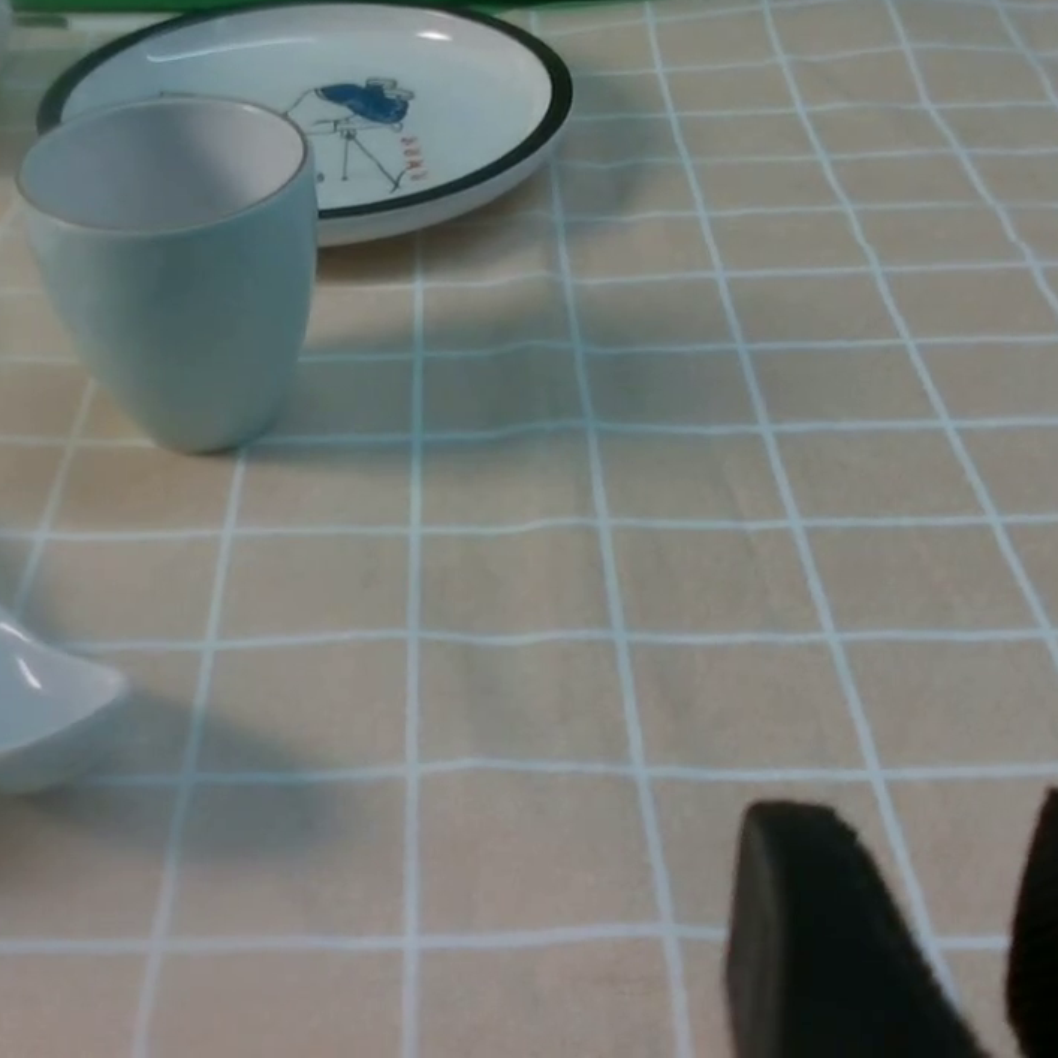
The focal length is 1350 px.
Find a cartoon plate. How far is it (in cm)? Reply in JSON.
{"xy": [422, 90], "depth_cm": 52.6}
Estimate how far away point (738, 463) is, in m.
0.364
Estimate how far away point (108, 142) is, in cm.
36.0
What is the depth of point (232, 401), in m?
0.358
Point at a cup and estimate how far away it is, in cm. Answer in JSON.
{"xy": [169, 195], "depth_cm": 37.3}
